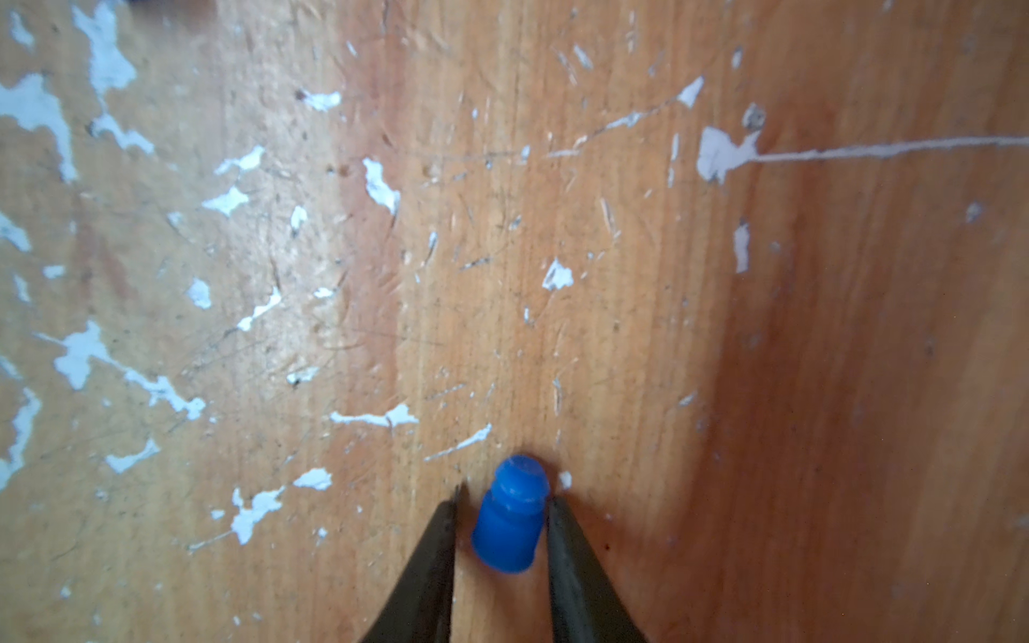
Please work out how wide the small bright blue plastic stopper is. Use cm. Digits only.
1.6
